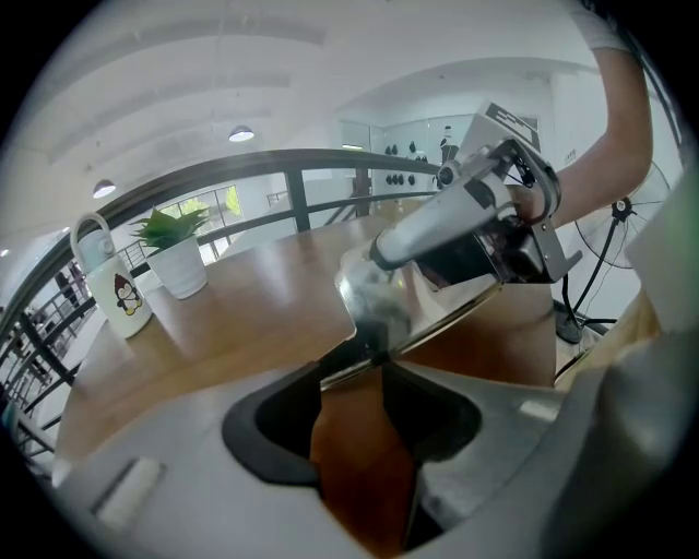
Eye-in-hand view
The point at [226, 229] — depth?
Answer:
~47.2 cm
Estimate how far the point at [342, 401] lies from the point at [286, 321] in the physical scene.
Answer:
~10.5 cm
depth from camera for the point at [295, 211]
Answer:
~60.2 cm
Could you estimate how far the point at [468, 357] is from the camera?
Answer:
~11.7 cm
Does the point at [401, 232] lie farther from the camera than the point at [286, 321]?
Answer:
no
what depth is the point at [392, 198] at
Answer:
~94.0 cm
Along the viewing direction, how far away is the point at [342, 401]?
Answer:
~10.1 cm
